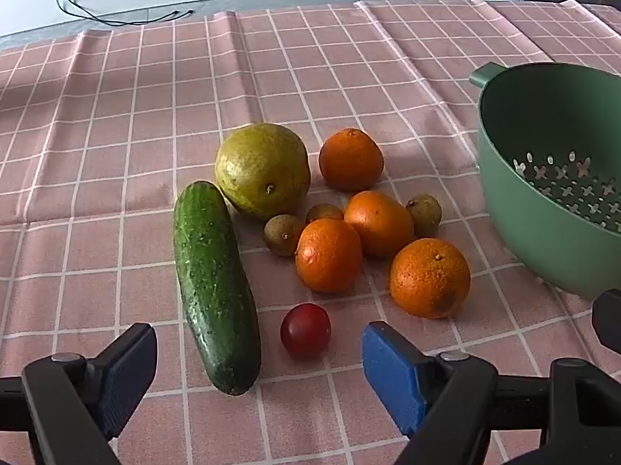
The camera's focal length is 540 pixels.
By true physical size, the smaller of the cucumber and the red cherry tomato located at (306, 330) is the red cherry tomato.
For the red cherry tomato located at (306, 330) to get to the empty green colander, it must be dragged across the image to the right.
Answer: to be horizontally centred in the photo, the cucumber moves right.
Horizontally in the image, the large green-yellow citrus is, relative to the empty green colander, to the left.
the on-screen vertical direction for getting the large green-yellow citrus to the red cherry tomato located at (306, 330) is down
